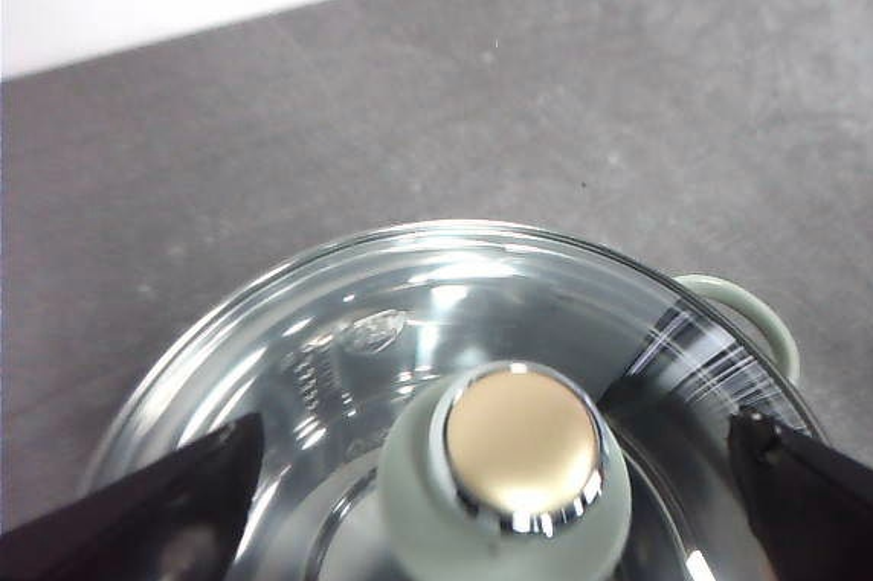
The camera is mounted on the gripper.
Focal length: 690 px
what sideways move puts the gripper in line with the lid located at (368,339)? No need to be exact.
That's 53 mm left.

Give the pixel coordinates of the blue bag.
I can't tell, because I don't see any blue bag.

